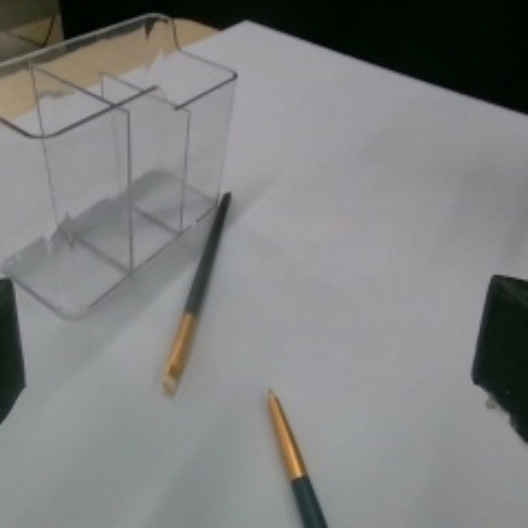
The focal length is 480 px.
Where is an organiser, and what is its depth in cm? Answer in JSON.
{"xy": [91, 119], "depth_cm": 17.3}
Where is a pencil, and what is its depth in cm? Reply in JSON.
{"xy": [179, 355], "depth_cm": 21.5}
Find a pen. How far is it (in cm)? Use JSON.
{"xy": [309, 507], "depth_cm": 17.4}
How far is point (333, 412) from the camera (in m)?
0.207
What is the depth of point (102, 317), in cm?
23.4
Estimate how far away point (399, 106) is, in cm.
42.3
